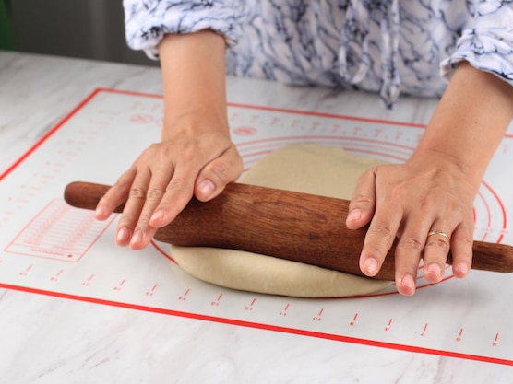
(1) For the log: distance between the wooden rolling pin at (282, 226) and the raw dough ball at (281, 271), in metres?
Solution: 0.036 m
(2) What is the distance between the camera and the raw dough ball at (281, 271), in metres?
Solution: 0.950 m
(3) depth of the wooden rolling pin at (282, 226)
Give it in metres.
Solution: 0.954 m
